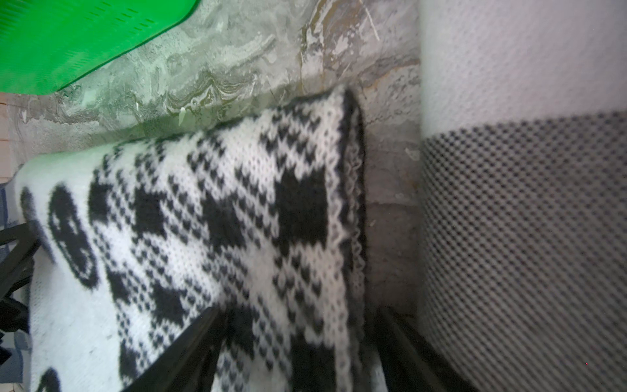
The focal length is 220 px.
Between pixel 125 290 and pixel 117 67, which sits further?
pixel 117 67

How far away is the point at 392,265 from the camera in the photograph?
0.100m

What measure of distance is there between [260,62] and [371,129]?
0.258 ft

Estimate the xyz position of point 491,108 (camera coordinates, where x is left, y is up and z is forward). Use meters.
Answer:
(-0.054, 0.023, 0.063)

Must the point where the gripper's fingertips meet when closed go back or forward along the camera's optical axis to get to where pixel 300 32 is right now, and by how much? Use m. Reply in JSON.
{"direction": "forward", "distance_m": 0.023}

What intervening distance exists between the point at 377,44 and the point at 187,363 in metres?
0.135

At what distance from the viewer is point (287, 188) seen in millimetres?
81

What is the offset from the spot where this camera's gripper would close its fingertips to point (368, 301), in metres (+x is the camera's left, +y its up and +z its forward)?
(-0.031, 0.002, 0.011)

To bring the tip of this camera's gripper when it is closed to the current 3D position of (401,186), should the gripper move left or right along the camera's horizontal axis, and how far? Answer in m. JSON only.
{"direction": "right", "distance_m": 0.043}

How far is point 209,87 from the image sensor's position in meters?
0.152

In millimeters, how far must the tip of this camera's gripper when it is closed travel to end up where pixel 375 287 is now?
36

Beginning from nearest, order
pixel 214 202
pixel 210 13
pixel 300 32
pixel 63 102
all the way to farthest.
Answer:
1. pixel 214 202
2. pixel 300 32
3. pixel 210 13
4. pixel 63 102

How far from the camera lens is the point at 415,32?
0.305ft

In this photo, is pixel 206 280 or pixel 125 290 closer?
pixel 206 280

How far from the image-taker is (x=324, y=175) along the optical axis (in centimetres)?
7.6

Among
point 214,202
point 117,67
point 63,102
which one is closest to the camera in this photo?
point 214,202

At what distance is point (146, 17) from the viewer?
14.6cm

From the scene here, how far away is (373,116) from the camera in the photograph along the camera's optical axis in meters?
0.102

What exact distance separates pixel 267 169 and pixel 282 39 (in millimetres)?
82

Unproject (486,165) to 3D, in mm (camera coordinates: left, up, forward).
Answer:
(-53, 8, 64)

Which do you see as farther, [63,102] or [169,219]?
[63,102]

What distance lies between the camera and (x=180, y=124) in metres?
0.168

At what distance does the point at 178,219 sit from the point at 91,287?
98 mm

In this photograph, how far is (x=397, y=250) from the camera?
9.9 centimetres

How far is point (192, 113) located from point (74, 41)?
0.104 meters

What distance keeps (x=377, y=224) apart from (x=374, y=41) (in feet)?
0.259

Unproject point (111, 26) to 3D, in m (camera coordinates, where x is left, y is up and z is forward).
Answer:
(0.132, 0.107, 0.151)
